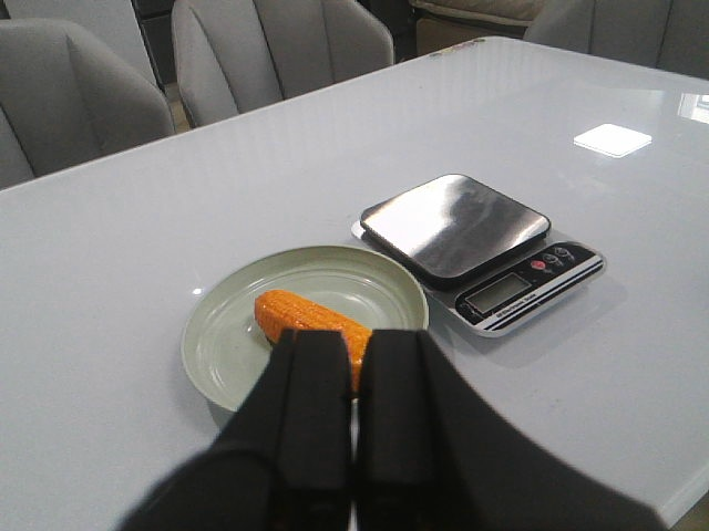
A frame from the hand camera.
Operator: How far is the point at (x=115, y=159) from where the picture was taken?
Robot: 81.6 centimeters
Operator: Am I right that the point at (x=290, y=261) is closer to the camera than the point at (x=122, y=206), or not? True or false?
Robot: True
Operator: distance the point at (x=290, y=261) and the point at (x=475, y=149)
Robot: 32.7 centimeters
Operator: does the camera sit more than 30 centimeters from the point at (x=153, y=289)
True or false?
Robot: True
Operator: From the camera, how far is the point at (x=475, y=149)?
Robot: 71.5 centimeters
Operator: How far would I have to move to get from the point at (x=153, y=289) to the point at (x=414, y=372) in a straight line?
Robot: 49.2 centimeters
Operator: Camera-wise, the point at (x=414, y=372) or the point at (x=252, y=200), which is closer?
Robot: The point at (x=414, y=372)
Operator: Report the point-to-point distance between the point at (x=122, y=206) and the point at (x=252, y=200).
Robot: 17.0 centimeters
